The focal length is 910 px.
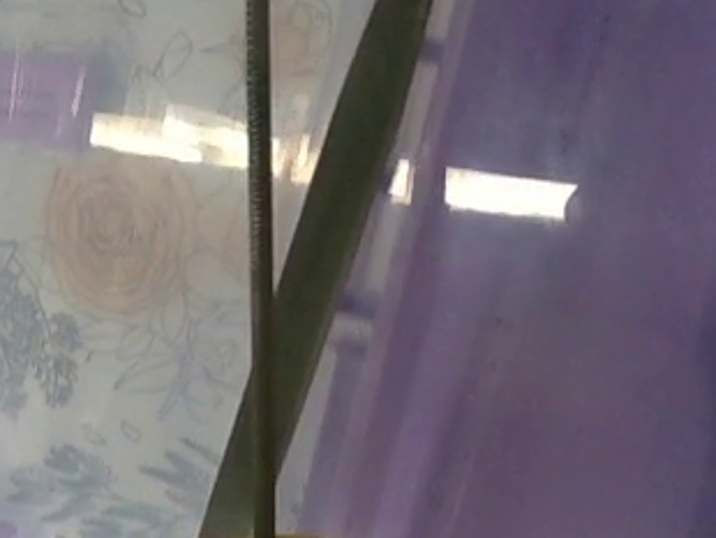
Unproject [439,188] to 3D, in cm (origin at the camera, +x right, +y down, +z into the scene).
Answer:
(1.5, -1.5, 17.1)

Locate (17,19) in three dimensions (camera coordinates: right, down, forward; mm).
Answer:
(-76, -56, 192)

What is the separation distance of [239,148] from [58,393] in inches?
2.94

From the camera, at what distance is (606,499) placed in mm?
171

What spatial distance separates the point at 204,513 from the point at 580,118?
113mm

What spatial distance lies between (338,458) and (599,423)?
5.2cm

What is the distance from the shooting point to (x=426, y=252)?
0.174 meters

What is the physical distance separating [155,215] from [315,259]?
0.038 metres

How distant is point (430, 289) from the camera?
17.5cm

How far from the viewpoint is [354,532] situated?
18.8cm

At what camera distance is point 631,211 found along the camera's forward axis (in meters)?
0.162

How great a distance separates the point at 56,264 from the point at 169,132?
0.140ft

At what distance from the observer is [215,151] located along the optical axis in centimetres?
18.4

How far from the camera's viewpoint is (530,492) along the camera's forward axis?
17.6 cm

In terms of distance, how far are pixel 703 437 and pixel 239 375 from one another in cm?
8.9

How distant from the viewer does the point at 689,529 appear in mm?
168

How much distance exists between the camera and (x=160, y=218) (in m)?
0.190

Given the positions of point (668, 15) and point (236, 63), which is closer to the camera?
point (668, 15)

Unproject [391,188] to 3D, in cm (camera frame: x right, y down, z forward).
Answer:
(0.6, -1.5, 17.4)

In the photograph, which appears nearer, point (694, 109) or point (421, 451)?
point (694, 109)

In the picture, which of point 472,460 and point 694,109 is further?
point 472,460
